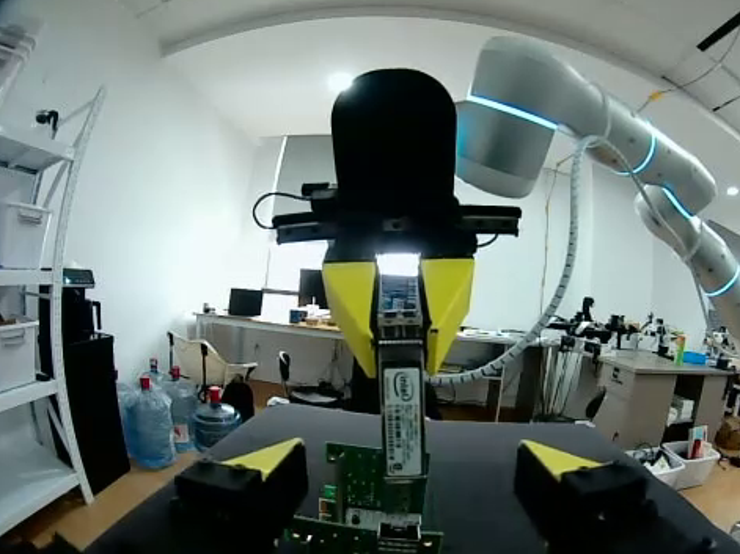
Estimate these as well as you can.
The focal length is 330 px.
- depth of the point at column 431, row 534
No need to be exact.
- ~0.10 metres.
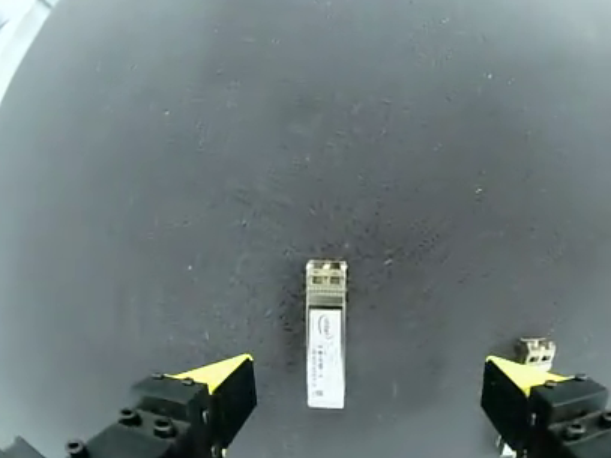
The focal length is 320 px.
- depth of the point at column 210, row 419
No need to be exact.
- ~0.07 metres.
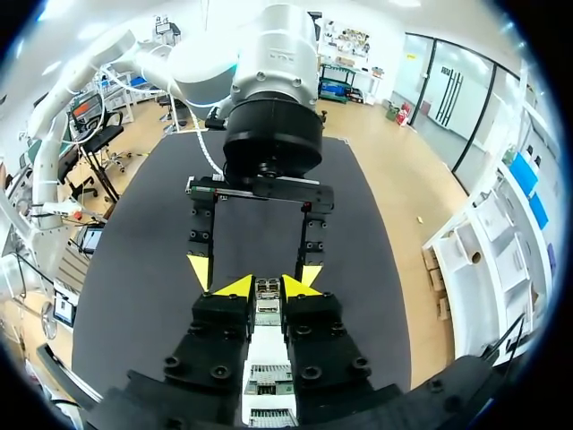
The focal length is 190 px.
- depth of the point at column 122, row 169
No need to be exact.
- ~1.60 metres.
